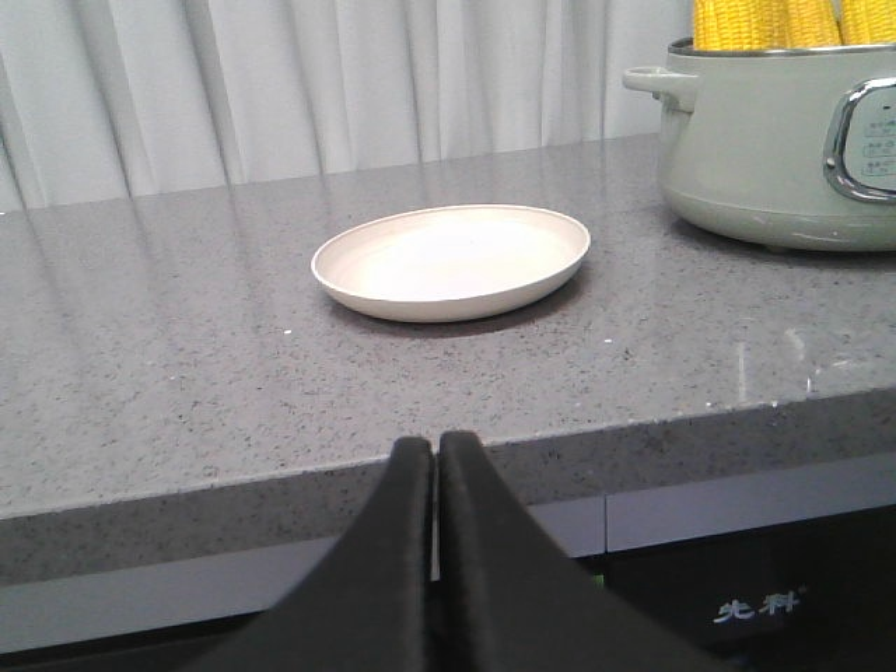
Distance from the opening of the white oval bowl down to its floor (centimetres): 2.5
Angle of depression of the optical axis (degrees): 26
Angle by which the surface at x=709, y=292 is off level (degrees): 0
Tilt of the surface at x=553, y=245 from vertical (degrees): 65
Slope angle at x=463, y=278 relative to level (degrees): 2
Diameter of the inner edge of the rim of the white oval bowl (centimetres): 18.7
